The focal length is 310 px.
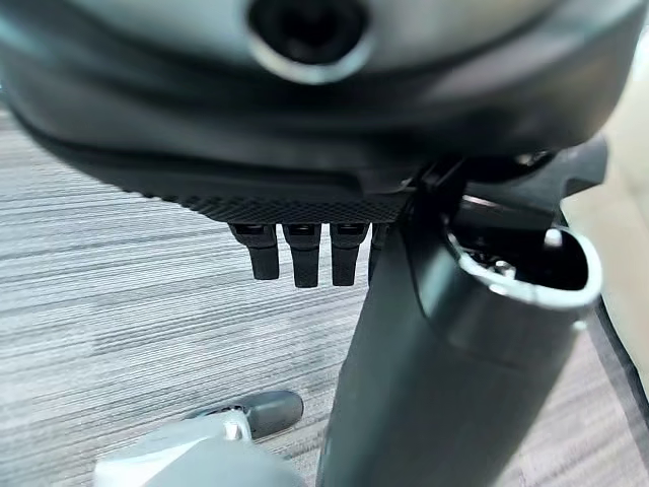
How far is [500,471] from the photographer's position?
0.075m

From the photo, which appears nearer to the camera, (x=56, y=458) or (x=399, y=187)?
(x=399, y=187)

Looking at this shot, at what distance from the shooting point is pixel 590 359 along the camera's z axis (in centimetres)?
73.0

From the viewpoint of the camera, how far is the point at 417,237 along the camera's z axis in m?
0.067

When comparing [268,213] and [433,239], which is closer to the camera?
[433,239]

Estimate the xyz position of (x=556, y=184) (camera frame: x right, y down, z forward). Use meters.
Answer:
(0.045, -0.015, 0.064)

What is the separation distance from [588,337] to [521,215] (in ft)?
2.980

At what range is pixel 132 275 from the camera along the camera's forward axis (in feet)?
1.794

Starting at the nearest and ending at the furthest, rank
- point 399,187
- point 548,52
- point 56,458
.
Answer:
point 548,52
point 399,187
point 56,458

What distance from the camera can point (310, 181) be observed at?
0.205 feet

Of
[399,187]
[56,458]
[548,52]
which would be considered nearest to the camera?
[548,52]

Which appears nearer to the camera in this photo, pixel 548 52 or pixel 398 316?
pixel 548 52

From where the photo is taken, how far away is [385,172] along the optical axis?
61 millimetres

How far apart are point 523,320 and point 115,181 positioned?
81 mm

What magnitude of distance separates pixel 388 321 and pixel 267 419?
48.6 cm

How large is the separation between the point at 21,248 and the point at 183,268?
0.261m

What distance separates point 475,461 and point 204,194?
8.5 centimetres

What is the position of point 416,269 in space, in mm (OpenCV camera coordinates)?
(16, 3, 65)

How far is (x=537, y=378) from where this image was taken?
0.198ft

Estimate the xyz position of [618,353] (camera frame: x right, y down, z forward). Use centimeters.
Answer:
(68.6, 24.2, 75.6)

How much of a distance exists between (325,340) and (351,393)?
1.691ft

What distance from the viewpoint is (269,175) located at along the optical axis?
0.061 meters

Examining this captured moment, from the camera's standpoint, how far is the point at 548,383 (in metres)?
0.062
